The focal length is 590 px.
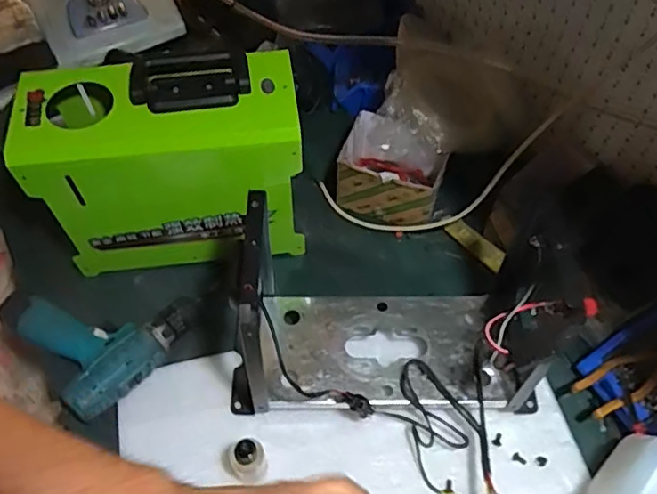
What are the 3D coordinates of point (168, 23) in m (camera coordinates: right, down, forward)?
(-0.274, -0.383, 1.005)

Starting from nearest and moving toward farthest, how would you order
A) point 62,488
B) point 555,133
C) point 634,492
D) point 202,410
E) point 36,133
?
point 62,488, point 634,492, point 36,133, point 202,410, point 555,133

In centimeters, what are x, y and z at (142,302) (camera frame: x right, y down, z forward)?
(-25.0, 7.4, 79.1)

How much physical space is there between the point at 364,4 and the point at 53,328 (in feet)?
2.393

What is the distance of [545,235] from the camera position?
0.550 meters

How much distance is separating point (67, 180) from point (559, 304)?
19.85 inches

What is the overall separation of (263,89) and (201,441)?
0.403 metres

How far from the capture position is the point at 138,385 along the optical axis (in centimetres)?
70.1

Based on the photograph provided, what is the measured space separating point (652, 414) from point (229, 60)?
0.616 m

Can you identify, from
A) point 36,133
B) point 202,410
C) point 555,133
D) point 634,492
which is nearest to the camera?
point 634,492

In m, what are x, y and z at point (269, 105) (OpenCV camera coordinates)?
(-0.064, -0.154, 0.635)

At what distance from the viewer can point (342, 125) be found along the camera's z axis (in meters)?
0.950

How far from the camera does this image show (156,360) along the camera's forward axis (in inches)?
27.26

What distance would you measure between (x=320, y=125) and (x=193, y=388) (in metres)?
0.473

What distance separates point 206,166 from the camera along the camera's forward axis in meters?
0.636

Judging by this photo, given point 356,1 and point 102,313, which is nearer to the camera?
point 102,313

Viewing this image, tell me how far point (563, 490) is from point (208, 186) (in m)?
0.517

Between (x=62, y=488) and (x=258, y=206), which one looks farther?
(x=258, y=206)

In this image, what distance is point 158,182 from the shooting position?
2.129 ft

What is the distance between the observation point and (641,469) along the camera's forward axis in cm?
54.1

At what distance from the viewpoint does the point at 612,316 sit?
2.246 feet

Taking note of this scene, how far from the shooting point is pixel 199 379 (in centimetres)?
70.9

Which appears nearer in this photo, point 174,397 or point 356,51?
point 174,397
